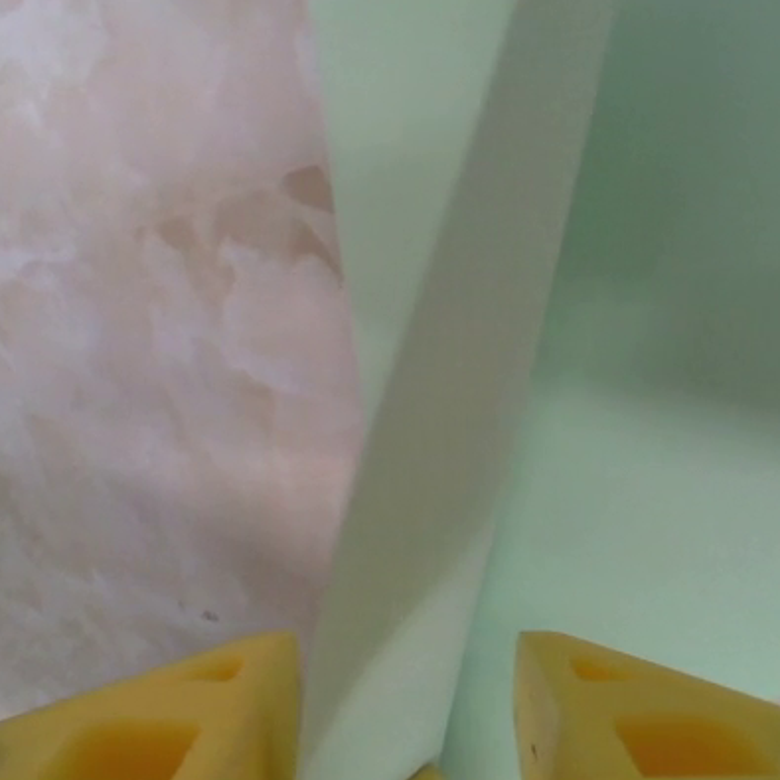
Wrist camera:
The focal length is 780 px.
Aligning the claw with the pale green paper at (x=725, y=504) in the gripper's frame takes 49 mm right and 2 mm up.
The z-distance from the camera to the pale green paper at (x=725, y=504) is 120 mm.
